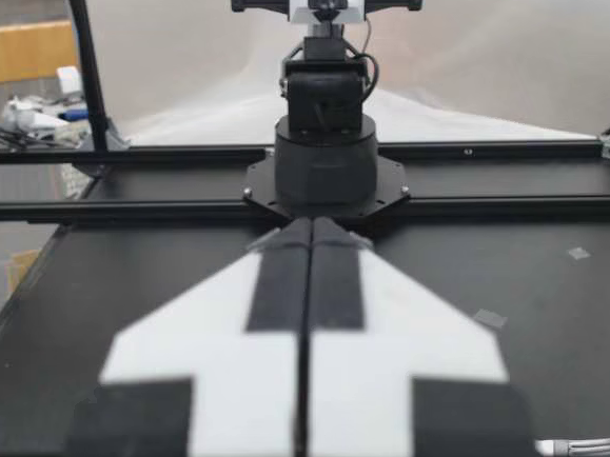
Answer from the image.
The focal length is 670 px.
Between the fork at <591, 445> and point <510, 235>, the one more in the foreground is the fork at <591, 445>.
Seen from the camera, point <474, 138> lies at a depth of 1.02 m.
Measured from the camera, the closer of point <238, 68> and point <73, 218> is point <73, 218>.
The distance between the lens and point <365, 73> is 0.75 m.
The 3D distance between point <238, 68> and the fork at <591, 445> comes to 0.75 m.
Measured from the camera, point <240, 75> is 1.04 m away.
In the real scene, point <365, 73> and point <432, 40> are separated by 0.36 m, point to point.
